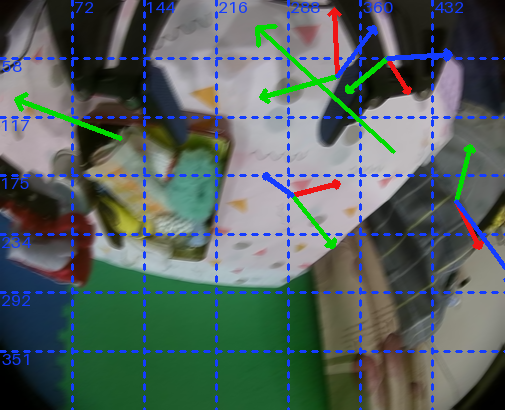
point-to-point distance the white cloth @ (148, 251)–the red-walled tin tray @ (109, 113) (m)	0.201
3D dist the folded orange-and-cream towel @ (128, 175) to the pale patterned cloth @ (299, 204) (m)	0.250
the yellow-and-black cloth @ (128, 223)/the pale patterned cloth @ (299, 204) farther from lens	pale patterned cloth
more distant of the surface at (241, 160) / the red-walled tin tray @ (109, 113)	surface at (241, 160)
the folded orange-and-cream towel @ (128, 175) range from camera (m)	0.161
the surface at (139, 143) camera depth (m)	0.172
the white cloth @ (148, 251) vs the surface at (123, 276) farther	surface at (123, 276)
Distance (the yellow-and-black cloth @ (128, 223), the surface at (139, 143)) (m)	0.112
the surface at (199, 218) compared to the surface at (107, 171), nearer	surface at (107, 171)
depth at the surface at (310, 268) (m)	0.697
